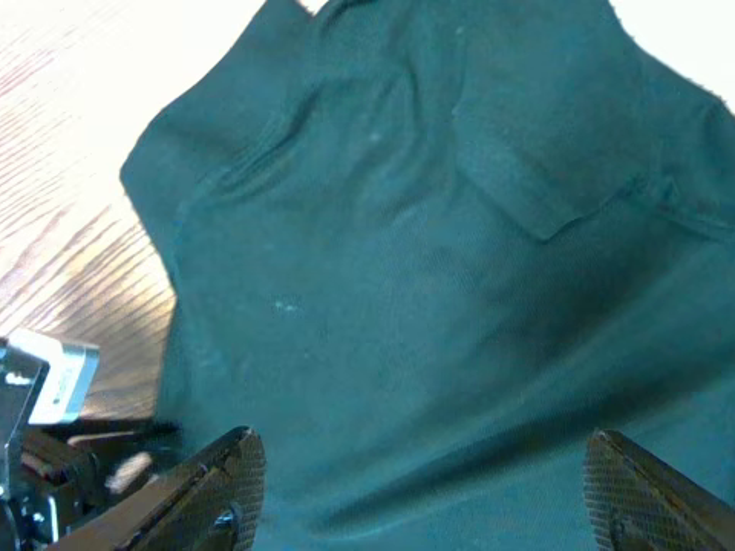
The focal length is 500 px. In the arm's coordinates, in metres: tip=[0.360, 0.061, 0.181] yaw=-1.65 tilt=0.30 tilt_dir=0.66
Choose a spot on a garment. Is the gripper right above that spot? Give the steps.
Garment: pixel (504, 259)
Where the gripper would land: (495, 268)
Error right in the picture ≈ 0.005 m
Error up in the picture ≈ 0.005 m
Picture right, in the arm's axes = (cos(yaw), sin(yaw)) = (cos(-1.65), sin(-1.65)) = (-0.079, -0.997)
Picture up, in the arm's axes = (-sin(yaw), cos(yaw)) = (0.997, -0.079)
Move = error right · picture right + error up · picture up = 0.005 · (-0.079, -0.997) + 0.005 · (0.997, -0.079) = (0.005, -0.005) m
Goal = tip + move = (0.360, 0.061) + (0.005, -0.005) = (0.365, 0.056) m
Distance to move = √(0.005² + (-0.005)²) = 0.007 m
Lined up (within 0.02 m)? 0.007 < 0.02, so yes
